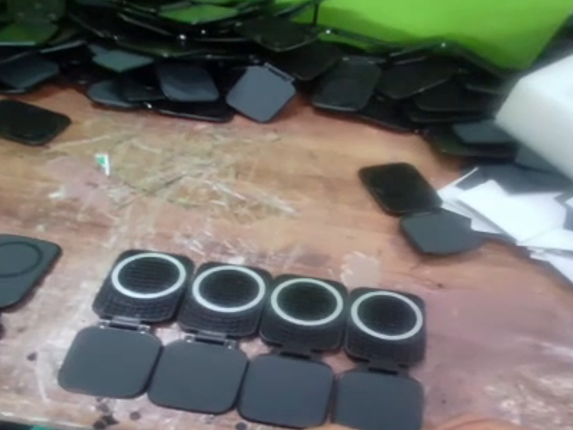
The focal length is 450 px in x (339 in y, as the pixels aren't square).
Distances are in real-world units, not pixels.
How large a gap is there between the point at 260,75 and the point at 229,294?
312mm

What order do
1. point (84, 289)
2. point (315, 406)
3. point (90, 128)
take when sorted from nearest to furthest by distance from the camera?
point (315, 406)
point (84, 289)
point (90, 128)

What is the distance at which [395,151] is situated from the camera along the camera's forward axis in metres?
0.482

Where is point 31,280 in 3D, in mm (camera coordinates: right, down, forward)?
(-190, 64, 322)

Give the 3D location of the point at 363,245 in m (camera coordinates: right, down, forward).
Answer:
(0.065, 0.036, 0.382)

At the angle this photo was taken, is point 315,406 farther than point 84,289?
No

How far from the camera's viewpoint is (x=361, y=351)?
0.970ft

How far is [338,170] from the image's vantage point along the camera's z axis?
453 millimetres

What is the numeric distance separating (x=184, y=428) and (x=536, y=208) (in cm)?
37.2

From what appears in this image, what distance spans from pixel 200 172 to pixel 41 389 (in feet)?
0.900

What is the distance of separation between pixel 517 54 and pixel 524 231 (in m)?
0.313

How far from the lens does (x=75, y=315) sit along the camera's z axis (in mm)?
307

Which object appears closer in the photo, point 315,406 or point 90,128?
point 315,406

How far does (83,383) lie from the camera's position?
266 mm

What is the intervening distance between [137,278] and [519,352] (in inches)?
11.68

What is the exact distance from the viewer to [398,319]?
32.1cm

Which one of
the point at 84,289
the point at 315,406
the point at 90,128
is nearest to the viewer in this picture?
the point at 315,406

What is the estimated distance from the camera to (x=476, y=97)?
51.7 cm

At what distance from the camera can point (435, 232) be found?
0.385m

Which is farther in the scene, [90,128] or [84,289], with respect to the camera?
[90,128]

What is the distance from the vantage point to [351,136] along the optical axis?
0.496m

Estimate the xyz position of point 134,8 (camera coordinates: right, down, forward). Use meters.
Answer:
(-0.154, -0.266, 0.520)

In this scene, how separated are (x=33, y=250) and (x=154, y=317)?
12.5 cm
